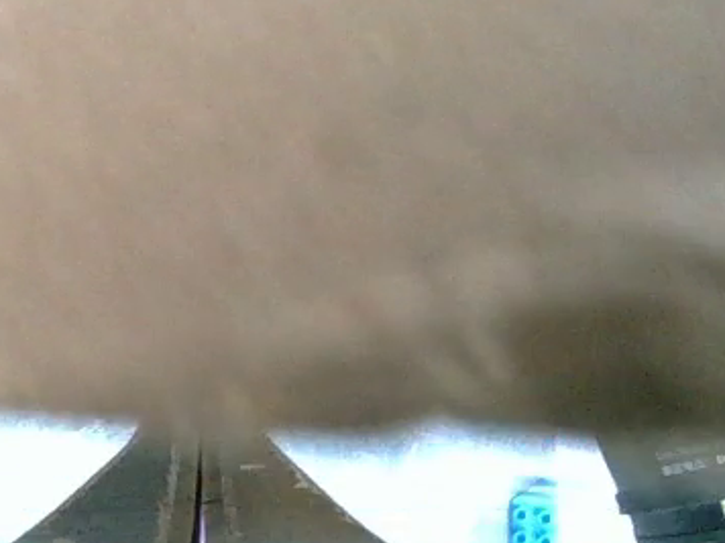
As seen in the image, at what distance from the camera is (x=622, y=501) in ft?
0.858

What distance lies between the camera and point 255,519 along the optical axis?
8.6cm

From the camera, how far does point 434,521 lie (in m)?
0.487

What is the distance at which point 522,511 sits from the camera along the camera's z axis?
24.05 inches
